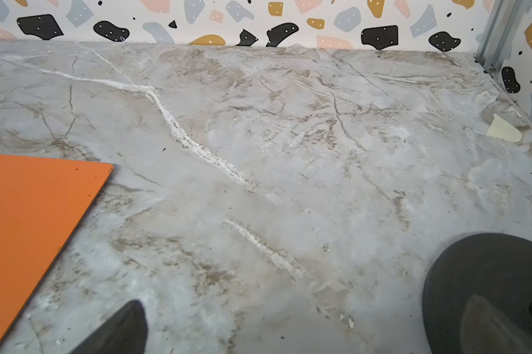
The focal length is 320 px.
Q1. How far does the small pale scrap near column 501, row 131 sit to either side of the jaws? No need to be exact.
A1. right: 8 in

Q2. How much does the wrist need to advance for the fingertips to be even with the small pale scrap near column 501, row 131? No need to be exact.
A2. 9 in

